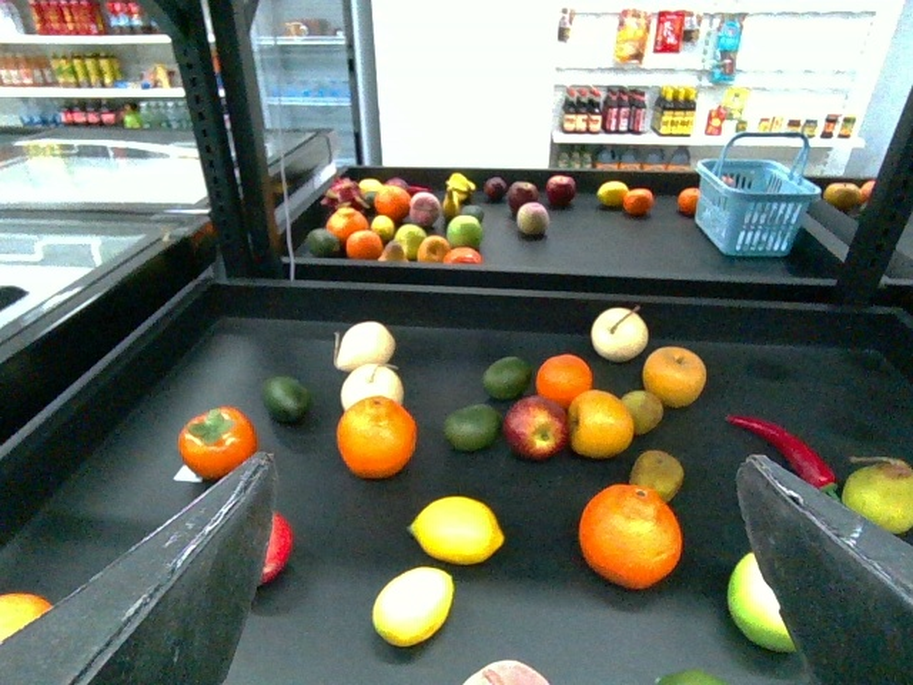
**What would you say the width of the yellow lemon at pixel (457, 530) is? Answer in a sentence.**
A gripper closing on the yellow lemon at pixel (457, 530) needs an opening of about 7.9 cm.

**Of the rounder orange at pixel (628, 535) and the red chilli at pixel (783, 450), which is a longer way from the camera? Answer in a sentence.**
Looking at the rounder orange at pixel (628, 535) and the red chilli at pixel (783, 450), the one further back is the red chilli.

